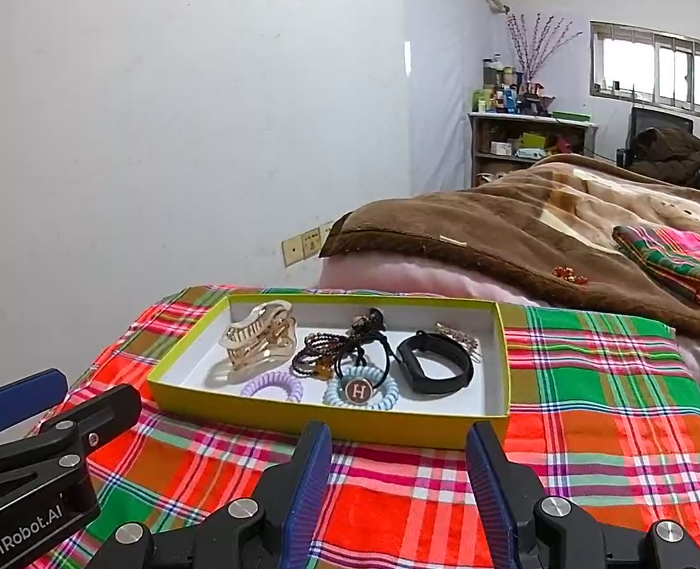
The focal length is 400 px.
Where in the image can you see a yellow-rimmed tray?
[333,420]

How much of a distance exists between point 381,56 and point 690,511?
1727mm

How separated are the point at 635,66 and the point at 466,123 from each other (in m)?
1.251

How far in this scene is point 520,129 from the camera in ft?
6.984

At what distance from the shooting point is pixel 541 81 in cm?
212.3

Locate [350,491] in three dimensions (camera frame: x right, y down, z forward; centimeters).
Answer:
(-0.2, 12.3, 21.4)

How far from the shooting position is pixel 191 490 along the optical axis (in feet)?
0.736

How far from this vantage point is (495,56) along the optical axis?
222.3cm

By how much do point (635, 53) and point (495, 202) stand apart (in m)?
2.272

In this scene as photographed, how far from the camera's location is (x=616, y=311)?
0.418 m

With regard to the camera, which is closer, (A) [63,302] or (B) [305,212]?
(A) [63,302]

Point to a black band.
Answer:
(435, 363)

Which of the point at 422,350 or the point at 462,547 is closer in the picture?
the point at 462,547

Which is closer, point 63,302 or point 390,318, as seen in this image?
point 390,318

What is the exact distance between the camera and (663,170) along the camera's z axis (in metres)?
1.550

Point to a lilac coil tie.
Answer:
[274, 380]

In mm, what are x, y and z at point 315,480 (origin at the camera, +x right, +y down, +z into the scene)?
(-10, 50, 93)

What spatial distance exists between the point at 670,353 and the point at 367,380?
0.294 metres

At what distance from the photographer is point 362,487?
21.6 cm

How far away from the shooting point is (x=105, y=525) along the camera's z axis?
19.3 centimetres
